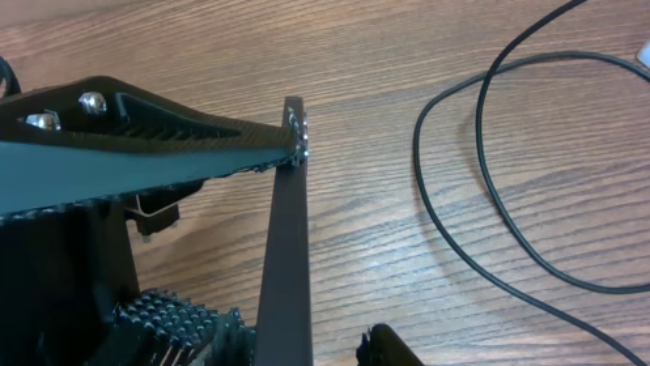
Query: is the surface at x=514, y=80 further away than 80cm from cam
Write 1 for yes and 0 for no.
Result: 0
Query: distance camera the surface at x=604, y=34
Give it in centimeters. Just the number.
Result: 37.6
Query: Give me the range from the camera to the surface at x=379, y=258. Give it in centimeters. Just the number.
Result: 32.9
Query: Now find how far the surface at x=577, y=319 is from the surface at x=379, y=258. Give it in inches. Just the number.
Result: 5.6
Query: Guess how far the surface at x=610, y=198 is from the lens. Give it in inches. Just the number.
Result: 12.8
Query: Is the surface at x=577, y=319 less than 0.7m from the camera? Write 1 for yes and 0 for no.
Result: 1
